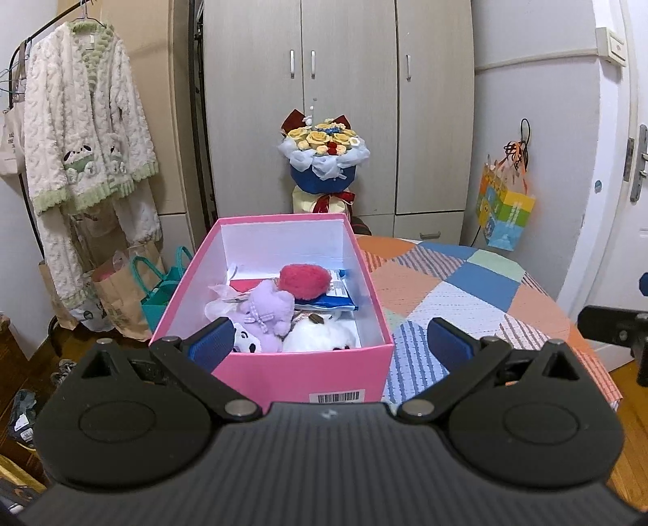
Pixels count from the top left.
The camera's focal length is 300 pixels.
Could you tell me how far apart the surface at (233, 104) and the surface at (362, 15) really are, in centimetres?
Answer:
57.6 centimetres
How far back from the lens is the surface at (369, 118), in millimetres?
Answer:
1031 millimetres
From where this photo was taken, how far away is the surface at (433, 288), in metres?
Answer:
0.471 metres
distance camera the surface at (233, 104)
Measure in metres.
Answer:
0.941 metres
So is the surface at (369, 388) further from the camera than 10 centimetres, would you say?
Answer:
yes
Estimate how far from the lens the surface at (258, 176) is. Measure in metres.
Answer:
1.072 metres
